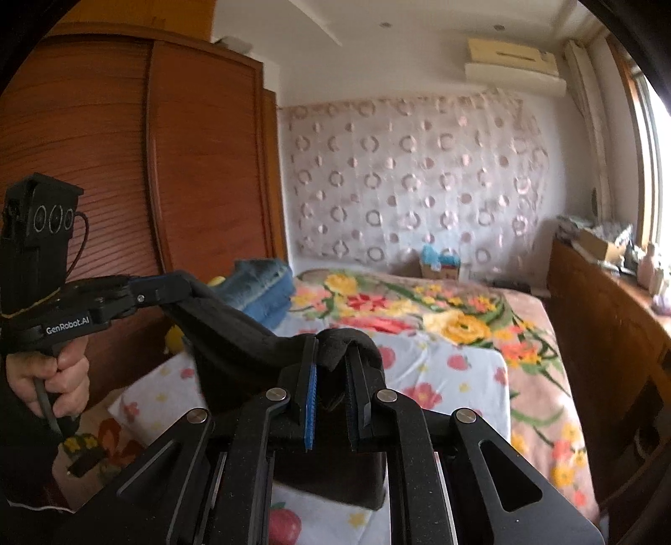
Measure how far point (535,229) and point (142,155) are from each other. [centimeters] Number only. Answer: 251
The bed @ (529,377) is how far from the camera (centimeters)? Number only. Answer: 64
Hey, which is nearer the camera, point (360,255) or the black pants @ (235,336)? Answer: black pants @ (235,336)
